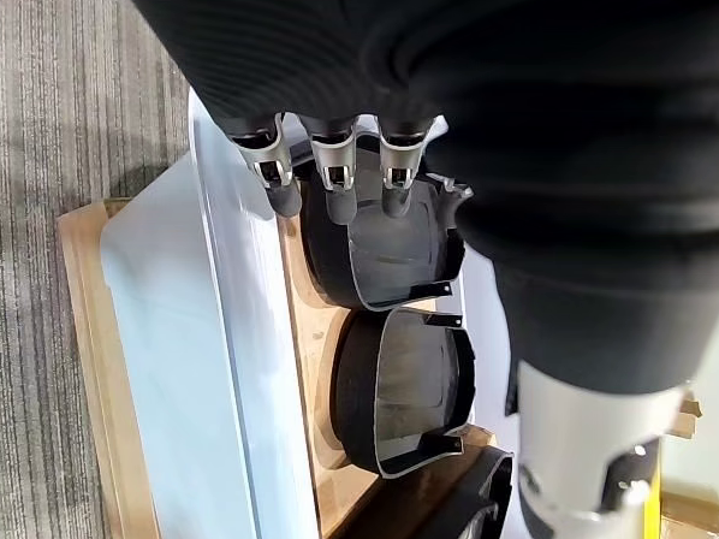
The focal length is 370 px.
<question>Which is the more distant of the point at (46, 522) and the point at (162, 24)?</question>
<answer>The point at (46, 522).</answer>
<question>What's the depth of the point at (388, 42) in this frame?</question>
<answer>5.8 cm.</answer>
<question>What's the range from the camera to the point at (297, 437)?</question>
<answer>17.0 cm.</answer>
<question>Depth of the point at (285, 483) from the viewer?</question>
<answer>16.3 cm.</answer>
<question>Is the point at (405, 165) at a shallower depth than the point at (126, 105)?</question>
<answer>Yes.</answer>
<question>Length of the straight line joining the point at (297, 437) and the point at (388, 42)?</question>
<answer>16.1 cm.</answer>
